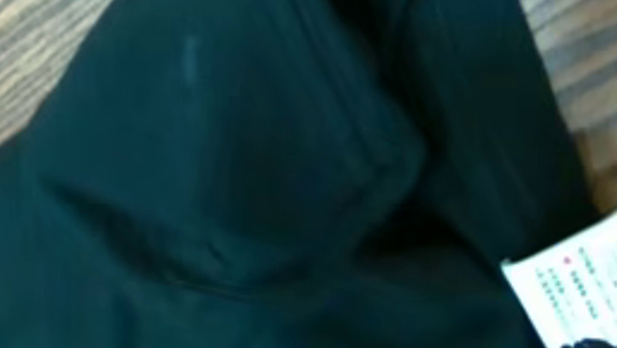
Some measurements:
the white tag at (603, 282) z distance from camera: 18.7 centimeters.
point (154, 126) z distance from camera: 19.7 centimeters.
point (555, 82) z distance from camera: 18.9 centimeters.
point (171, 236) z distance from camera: 20.9 centimeters.
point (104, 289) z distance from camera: 22.5 centimeters.
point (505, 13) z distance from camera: 18.6 centimeters.
